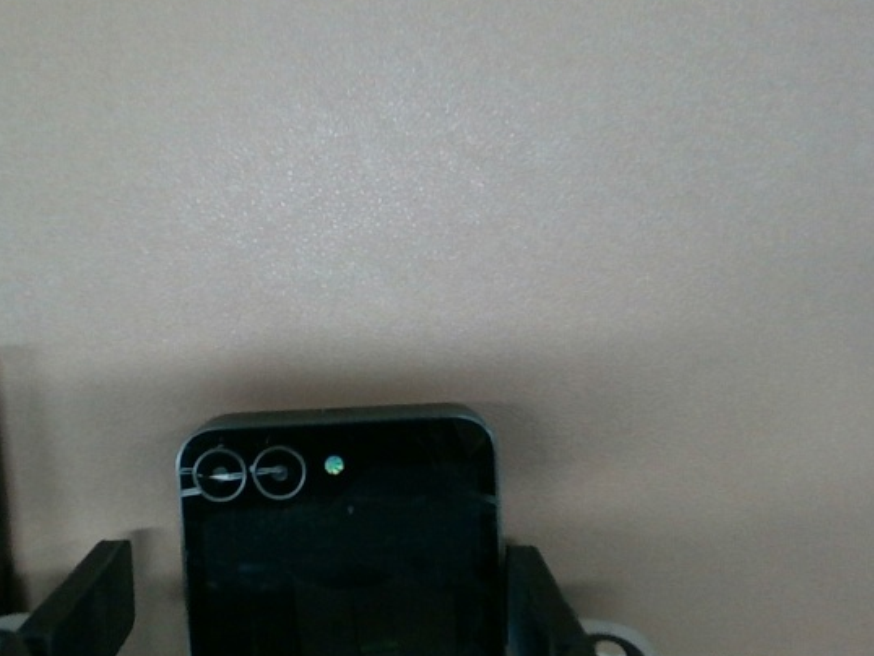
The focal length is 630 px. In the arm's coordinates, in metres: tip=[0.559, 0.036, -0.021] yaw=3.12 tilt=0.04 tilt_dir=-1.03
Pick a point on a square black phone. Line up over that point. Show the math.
Square black phone: pixel (338, 564)
Where the gripper would land: (319, 558)
Gap right in the picture ≈ 0.007 m
Gap up in the picture ≈ 0.010 m
Picture right, in the arm's axes = (cos(yaw), sin(yaw)) = (cos(3.12), sin(3.12)) = (-1.000, 0.022)
Picture up, in the arm's axes = (-sin(yaw), cos(yaw)) = (-0.022, -1.000)
Move = gap right × picture right + gap up × picture up = 0.007 × (-1.000, 0.022) + 0.010 × (-0.022, -1.000) = (-0.007, -0.010) m
Target = tip + move = (0.559, 0.036) + (-0.007, -0.010) = (0.552, 0.026) m
Length of the move = √((-0.007)² + (-0.010)²) = 0.012 m
Lined up already (within 0.02 m)? 0.012 < 0.02, so yes
